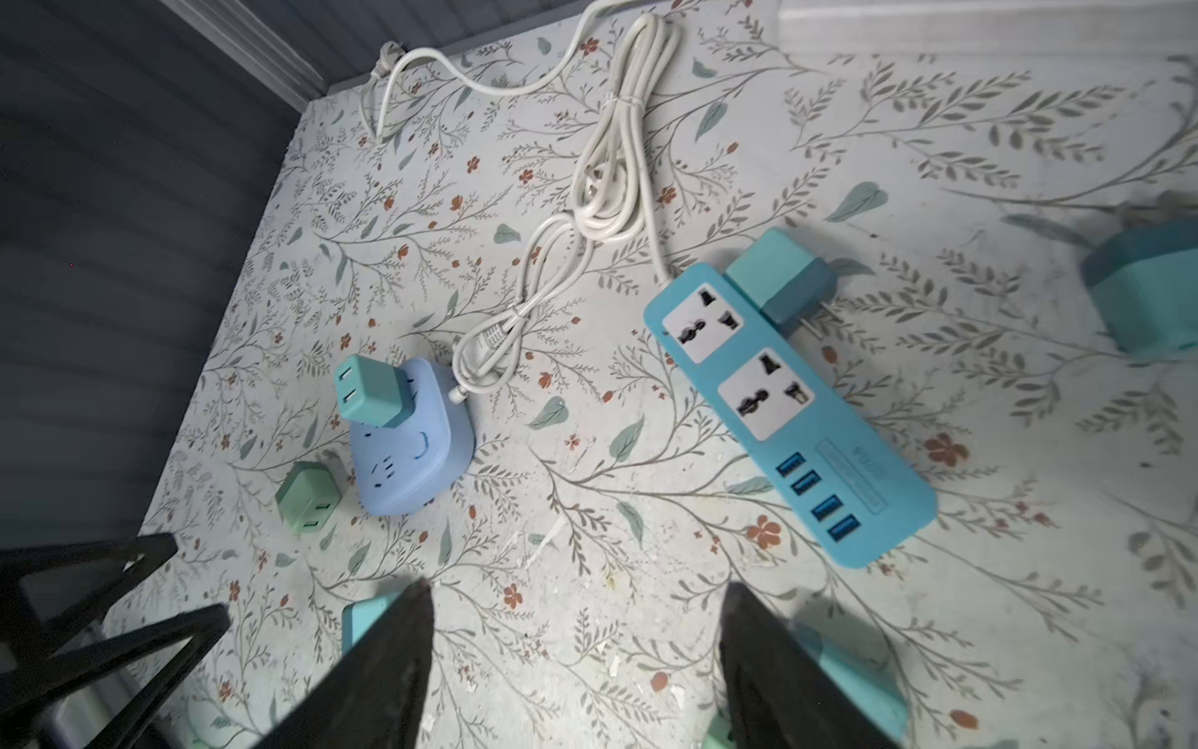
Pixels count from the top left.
### Would the right arm have the shorter reach to the teal power strip, if arms stood at the photo's left and right edges? Return JSON.
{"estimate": "yes"}

### A person facing toward the camera: which side of the socket block at [309, 495] is the teal power strip on for them, left or right? Return JSON.
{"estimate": "left"}

### Should the photographer's focus distance for the teal power strip be set nearer or farther compared with that for the teal plug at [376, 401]? Return JSON.
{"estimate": "nearer"}

### If the teal power strip gets picked up only if it is not closer to the camera than the socket block at [309, 495], does the teal power strip get picked up? Return JSON.
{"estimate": "no"}

